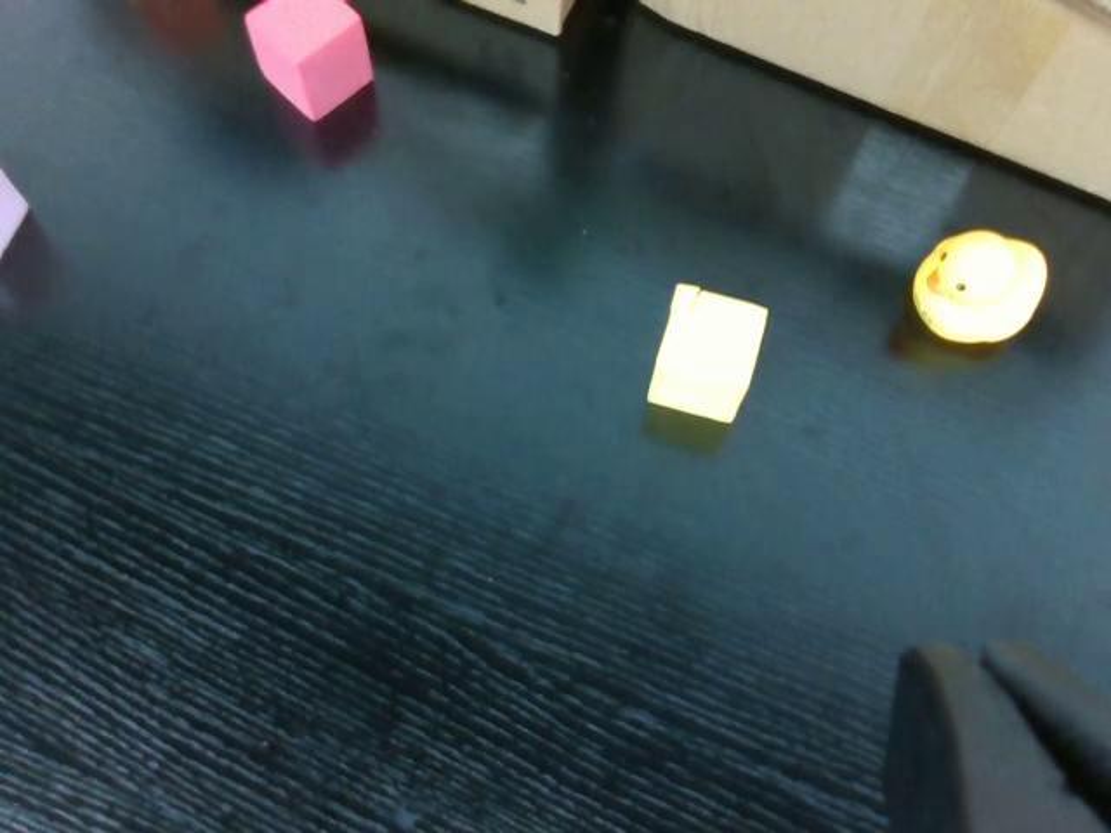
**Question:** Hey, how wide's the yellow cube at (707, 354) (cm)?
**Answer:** I'd estimate 3.5 centimeters.

